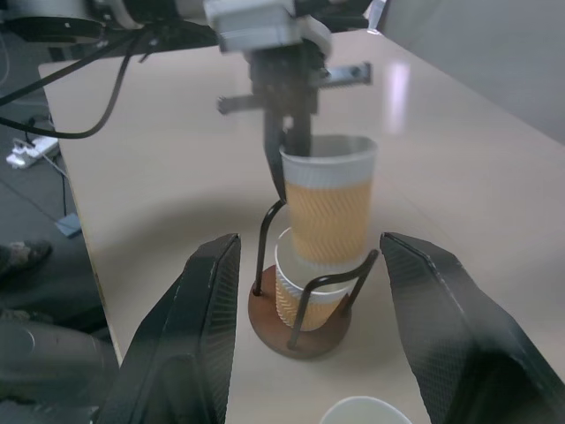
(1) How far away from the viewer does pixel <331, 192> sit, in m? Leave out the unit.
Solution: 0.224
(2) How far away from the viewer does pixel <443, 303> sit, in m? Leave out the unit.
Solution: 0.068
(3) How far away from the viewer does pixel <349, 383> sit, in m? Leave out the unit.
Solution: 0.299
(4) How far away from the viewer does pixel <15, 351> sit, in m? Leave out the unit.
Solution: 0.384
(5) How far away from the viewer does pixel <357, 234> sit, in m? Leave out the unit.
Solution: 0.251
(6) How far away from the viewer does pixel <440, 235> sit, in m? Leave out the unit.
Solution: 0.431
